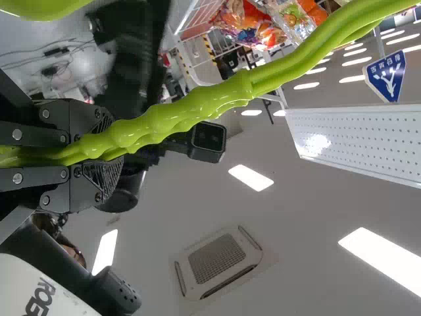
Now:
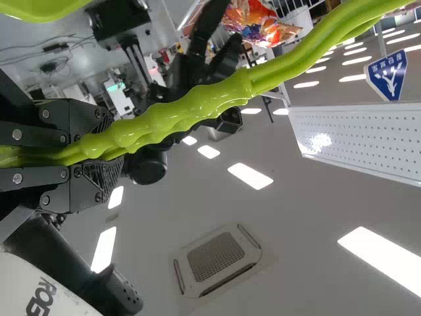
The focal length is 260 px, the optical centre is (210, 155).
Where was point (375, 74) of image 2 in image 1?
[374, 75]
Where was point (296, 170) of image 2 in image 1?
[296, 172]
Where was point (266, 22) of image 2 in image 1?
[261, 25]
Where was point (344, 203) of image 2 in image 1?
[344, 204]
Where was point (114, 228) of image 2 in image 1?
[116, 230]
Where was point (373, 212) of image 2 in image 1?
[373, 212]
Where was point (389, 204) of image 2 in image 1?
[389, 204]
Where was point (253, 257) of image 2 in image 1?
[254, 259]
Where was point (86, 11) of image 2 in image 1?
[86, 16]
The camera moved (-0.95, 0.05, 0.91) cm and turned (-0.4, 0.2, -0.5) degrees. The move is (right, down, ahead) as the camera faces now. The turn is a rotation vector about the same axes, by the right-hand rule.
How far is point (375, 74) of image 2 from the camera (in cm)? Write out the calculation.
Same point in image 1: (374, 75)
Lens distortion: small
With the camera's turn undone = (374, 75) rotated by (0.4, -0.2, 0.5) degrees = (374, 75)
Parallax in x = 374 - 375 = -1 px, too small to triangulate
Depth by eye ≈ 233.6 cm
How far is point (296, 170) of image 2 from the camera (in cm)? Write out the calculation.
Same point in image 1: (296, 172)
Lens distortion: small
With the camera's turn undone = (296, 172) rotated by (0.4, -0.2, 0.5) degrees = (295, 171)
Parallax in x = 295 - 296 = -1 px, too small to triangulate
Depth by eye ≈ 338.7 cm
